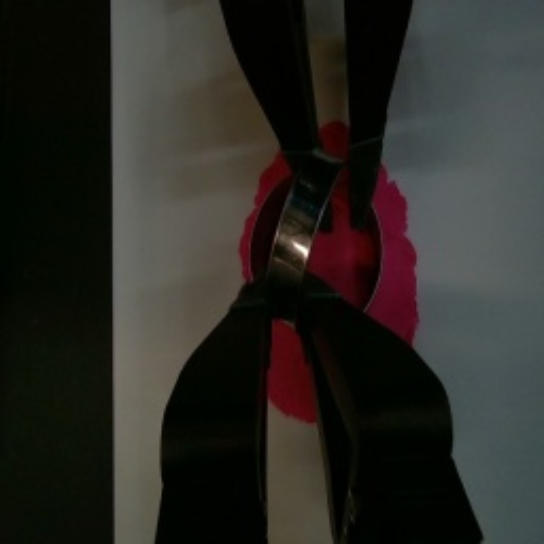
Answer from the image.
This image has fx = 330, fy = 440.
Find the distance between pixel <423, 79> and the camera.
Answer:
140 millimetres
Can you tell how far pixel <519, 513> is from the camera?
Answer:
137 millimetres
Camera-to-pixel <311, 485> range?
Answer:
147 millimetres
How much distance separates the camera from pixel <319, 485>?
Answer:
146 millimetres
